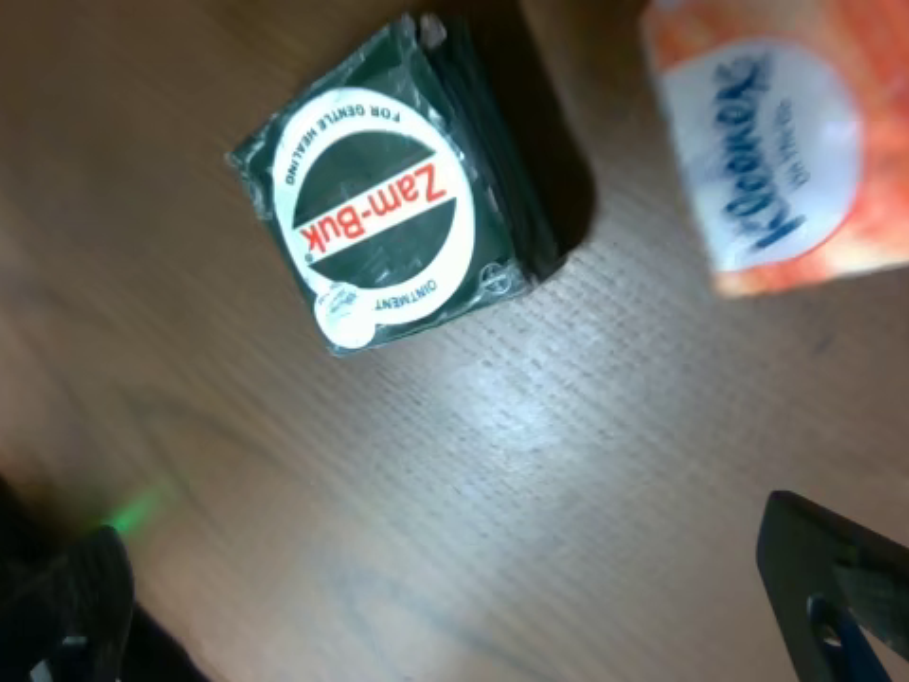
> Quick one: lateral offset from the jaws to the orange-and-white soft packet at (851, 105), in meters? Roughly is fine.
Around 0.06 meters right.
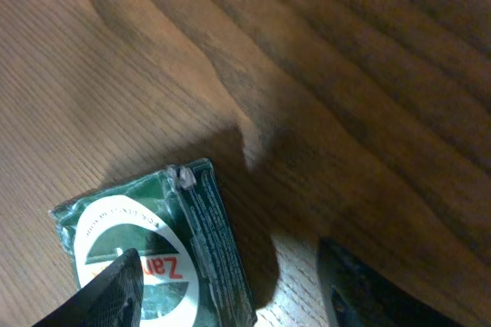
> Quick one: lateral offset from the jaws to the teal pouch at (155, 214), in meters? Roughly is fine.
Around 0.02 meters left.
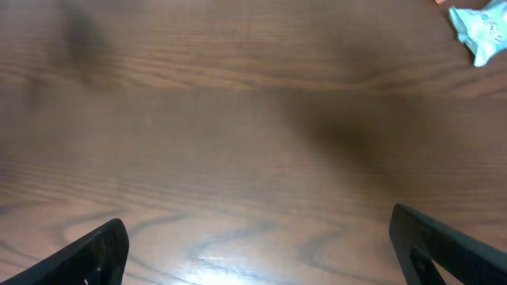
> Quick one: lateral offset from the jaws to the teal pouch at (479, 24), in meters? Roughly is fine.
Around 0.28 meters right.
